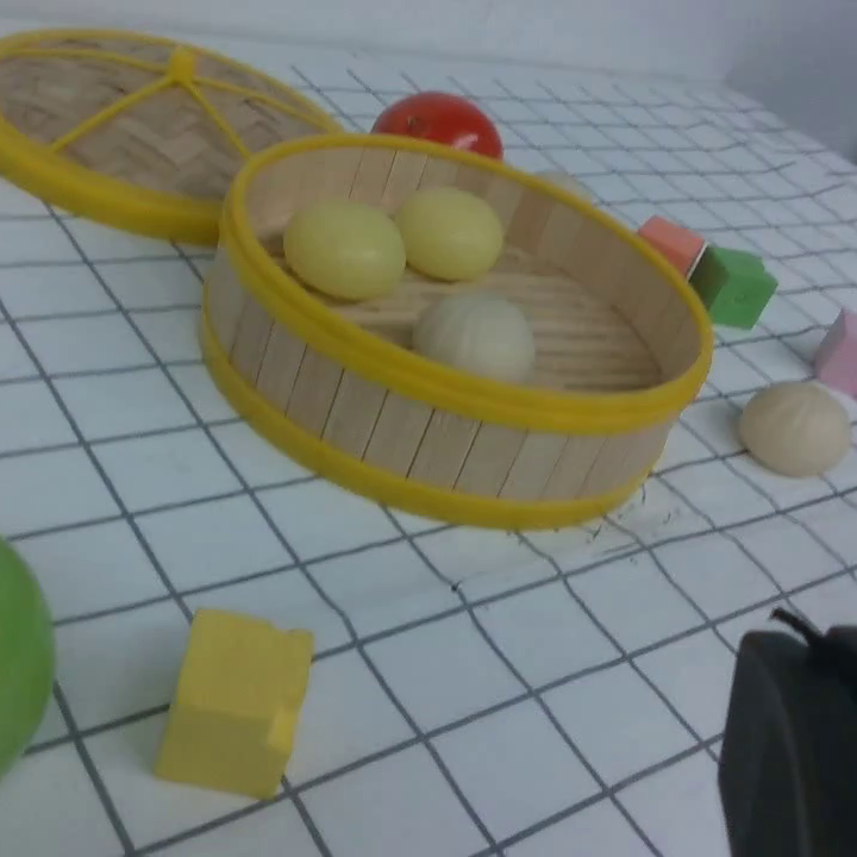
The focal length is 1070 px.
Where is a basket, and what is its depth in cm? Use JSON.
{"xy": [474, 450], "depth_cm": 40.0}
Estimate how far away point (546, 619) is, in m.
0.396
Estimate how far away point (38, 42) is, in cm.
58.5
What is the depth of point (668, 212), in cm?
76.9
